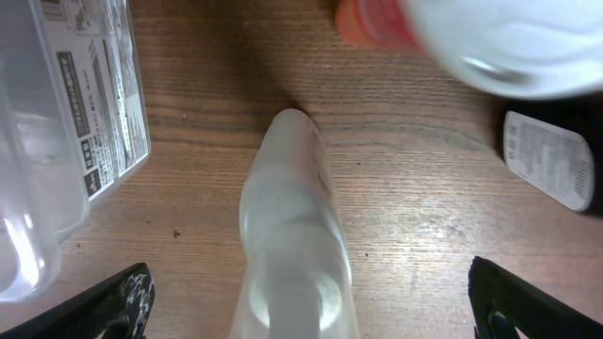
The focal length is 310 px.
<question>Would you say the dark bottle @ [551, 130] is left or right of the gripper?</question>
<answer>right</answer>
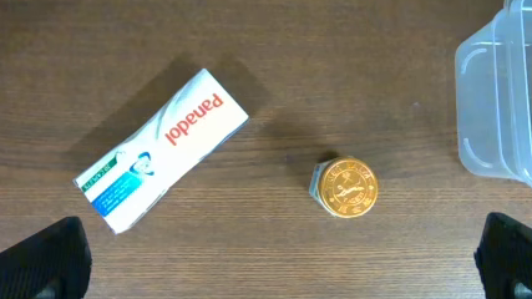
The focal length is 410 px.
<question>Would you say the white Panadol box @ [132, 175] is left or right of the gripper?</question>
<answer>left</answer>
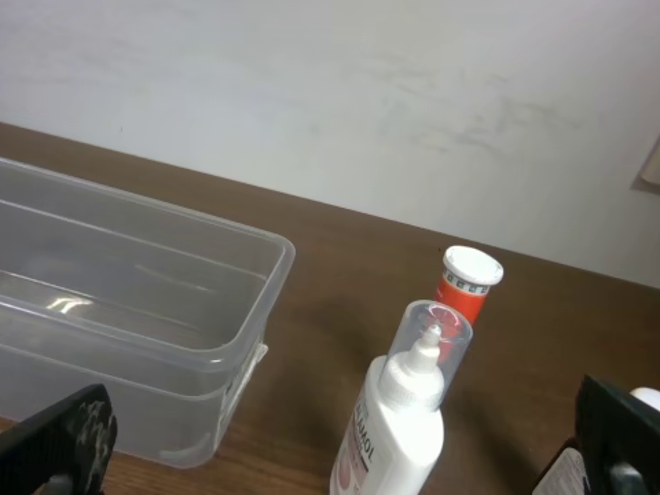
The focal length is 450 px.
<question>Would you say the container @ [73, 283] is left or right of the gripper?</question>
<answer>left</answer>
